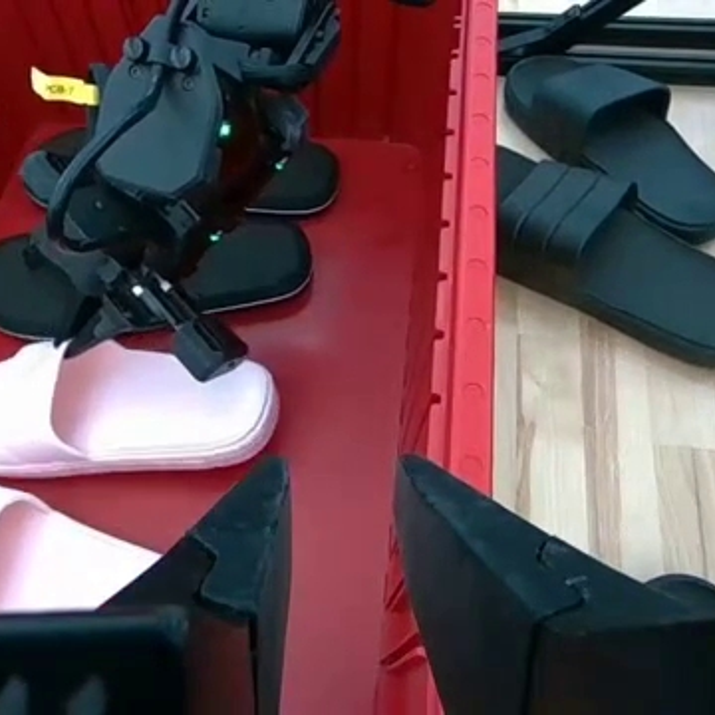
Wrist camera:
[request] Is the pale pink slide at x=108, y=410 left or right of the robot hand?
[reply] I'm going with left.
[request] What translation, sideways and vertical only, points the jaws at the strap at x=559, y=207?
[reply] 195 mm to the right and 2 mm up to line up with the strap at x=559, y=207.
[request] Camera distance of the pale pink slide at x=108, y=410?
[reply] The depth is 455 mm.
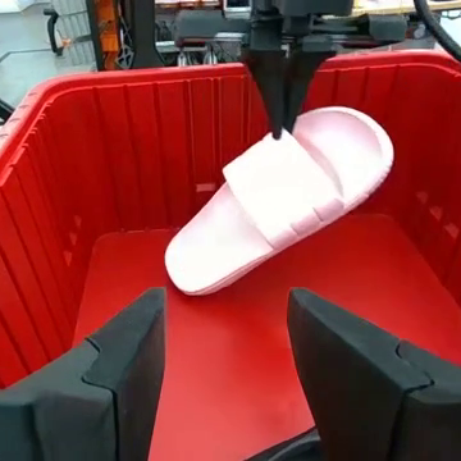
[request] Is the pink slide left or right of the robot hand?
[reply] I'm going with right.
[request] Camera distance of the pink slide?
[reply] The depth is 335 mm.
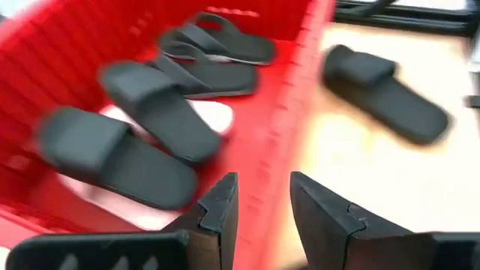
[request] Is the strap at x=364, y=68 left or right of the robot hand?
[reply] I'm going with right.
[request] Camera distance of the strap at x=364, y=68?
[reply] The depth is 420 mm.
